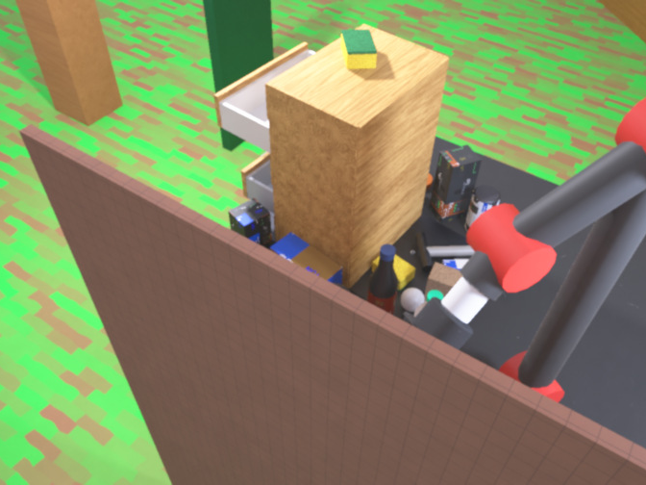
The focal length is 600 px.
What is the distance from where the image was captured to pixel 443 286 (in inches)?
50.71

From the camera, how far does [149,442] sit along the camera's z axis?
6.440ft

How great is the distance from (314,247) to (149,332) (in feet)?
1.435

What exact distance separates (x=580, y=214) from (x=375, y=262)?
0.677 meters

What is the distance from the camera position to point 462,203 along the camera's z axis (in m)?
1.514

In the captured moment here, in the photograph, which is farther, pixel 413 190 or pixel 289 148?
pixel 413 190

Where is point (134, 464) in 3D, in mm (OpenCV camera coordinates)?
(-594, 698, 1913)

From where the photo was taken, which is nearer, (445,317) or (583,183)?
(583,183)

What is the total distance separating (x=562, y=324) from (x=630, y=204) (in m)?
0.254

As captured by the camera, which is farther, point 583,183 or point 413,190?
point 413,190

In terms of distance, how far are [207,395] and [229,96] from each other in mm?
633

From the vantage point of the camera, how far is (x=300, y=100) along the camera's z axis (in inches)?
43.77

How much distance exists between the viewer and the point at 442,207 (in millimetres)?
1506

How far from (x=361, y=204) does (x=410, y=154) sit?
0.183 metres

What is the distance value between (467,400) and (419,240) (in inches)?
33.47

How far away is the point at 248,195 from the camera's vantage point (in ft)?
4.735

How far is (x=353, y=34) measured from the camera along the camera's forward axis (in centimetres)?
121.0

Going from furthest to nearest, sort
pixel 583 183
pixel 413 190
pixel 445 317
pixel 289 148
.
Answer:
1. pixel 413 190
2. pixel 289 148
3. pixel 445 317
4. pixel 583 183

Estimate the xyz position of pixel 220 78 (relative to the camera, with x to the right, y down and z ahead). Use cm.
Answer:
(-45.7, -73.5, 270.6)

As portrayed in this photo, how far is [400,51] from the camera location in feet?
4.076

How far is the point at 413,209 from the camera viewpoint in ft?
4.881

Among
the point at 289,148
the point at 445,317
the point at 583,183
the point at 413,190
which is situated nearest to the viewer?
the point at 583,183

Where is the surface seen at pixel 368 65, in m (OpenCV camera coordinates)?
(0.091, -0.351, 1.187)
